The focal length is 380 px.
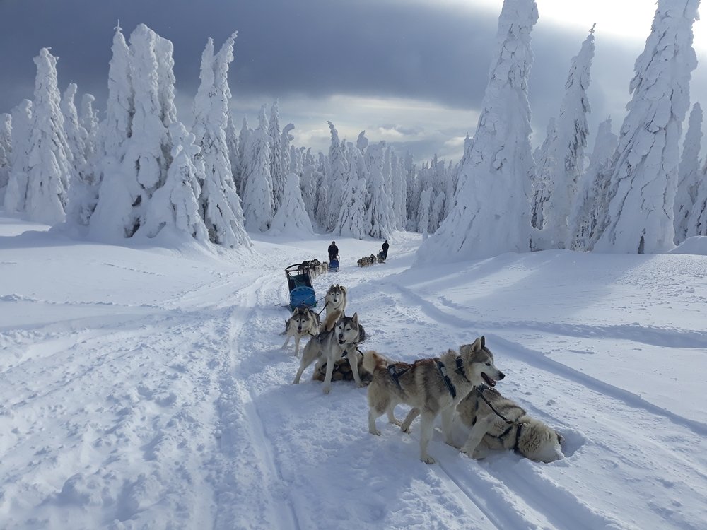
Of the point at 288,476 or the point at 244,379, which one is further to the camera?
the point at 244,379

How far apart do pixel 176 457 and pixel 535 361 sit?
5.55m

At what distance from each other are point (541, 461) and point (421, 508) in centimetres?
142

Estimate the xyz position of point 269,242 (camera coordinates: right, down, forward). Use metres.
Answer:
(-8.36, -2.27, 37.81)

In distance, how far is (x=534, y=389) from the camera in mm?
5320

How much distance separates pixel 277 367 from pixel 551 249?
14.5 meters

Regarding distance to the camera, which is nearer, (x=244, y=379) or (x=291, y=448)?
(x=291, y=448)

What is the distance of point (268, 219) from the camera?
44.9 metres

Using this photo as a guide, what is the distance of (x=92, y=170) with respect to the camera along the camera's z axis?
2620 cm

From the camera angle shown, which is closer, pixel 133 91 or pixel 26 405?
pixel 26 405

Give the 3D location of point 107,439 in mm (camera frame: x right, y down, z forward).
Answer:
(-2816, 1998, 4383)

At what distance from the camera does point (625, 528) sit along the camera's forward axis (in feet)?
9.53

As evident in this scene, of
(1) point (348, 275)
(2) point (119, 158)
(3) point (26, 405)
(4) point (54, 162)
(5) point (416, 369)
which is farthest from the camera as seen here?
(4) point (54, 162)

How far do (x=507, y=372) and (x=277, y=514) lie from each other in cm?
415

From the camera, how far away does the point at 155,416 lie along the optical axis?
4.95 metres

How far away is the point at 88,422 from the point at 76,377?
5.71ft

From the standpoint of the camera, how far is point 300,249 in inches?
1377

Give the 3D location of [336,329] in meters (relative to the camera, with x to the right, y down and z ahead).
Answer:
(-0.24, 0.94, 5.57)

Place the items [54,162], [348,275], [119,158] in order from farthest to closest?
[54,162]
[119,158]
[348,275]

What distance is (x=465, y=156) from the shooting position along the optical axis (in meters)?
20.3

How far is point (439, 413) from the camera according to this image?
4055 millimetres

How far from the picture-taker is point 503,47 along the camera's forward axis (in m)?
18.8

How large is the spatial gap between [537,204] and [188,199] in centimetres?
2354
